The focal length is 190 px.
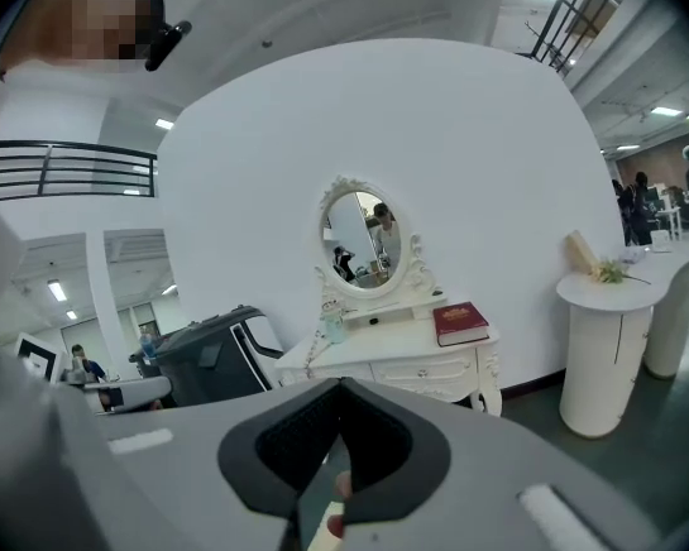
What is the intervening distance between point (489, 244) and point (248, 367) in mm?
1397

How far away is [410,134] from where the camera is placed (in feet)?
2.90

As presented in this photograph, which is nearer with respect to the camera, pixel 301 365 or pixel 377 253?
pixel 301 365

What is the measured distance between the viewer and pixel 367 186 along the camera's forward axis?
989 millimetres

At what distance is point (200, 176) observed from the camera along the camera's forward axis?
57.04 inches

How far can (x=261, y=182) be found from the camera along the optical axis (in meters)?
1.21

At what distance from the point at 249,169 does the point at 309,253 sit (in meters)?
0.80

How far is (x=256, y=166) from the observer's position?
1.21 m

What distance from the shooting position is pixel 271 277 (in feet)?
4.18

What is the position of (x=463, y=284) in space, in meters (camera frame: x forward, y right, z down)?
(0.897, 0.613, 0.043)

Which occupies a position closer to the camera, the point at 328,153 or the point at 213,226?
the point at 328,153

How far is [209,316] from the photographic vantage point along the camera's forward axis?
5.316ft

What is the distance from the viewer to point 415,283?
38.30 inches

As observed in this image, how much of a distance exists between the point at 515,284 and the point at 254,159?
1814mm

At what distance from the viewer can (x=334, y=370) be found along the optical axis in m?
0.75

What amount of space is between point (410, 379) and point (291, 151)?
1.42 m

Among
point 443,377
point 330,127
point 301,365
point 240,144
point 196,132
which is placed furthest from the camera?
point 196,132

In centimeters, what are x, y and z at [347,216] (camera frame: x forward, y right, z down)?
(108.9, 1.5, -34.0)

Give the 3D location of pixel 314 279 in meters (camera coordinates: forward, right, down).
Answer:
(1.165, -0.186, 0.026)

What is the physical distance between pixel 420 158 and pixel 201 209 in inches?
70.47

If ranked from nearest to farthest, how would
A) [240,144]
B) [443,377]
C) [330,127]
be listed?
[443,377], [330,127], [240,144]

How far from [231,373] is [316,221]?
0.94m

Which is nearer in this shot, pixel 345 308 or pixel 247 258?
pixel 345 308
